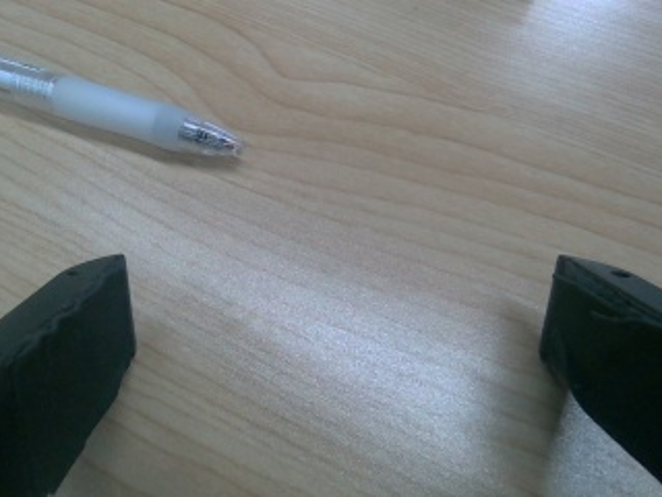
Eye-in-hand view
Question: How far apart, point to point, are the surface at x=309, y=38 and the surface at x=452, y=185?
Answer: Approximately 6.9 centimetres

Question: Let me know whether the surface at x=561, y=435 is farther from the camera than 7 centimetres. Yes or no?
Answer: Yes

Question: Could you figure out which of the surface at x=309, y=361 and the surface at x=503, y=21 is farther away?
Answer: The surface at x=503, y=21

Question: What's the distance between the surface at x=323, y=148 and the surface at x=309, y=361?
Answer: Approximately 5.9 centimetres

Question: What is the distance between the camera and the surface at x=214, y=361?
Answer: Approximately 9.8 centimetres

